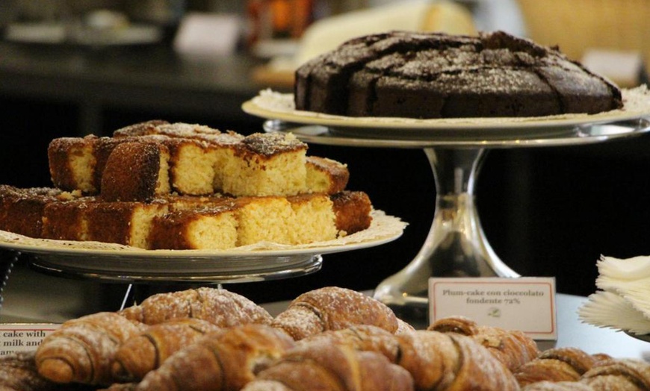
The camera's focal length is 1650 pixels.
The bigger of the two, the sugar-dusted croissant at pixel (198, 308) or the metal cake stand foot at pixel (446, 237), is the metal cake stand foot.
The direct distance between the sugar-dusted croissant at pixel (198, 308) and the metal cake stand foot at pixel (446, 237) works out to 43 centimeters.
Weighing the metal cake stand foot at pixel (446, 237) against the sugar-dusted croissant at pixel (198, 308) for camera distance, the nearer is the sugar-dusted croissant.
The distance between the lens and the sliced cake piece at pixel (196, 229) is 113 centimeters.
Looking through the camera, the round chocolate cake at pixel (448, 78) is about 133 centimeters away.
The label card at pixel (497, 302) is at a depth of 124 centimeters.
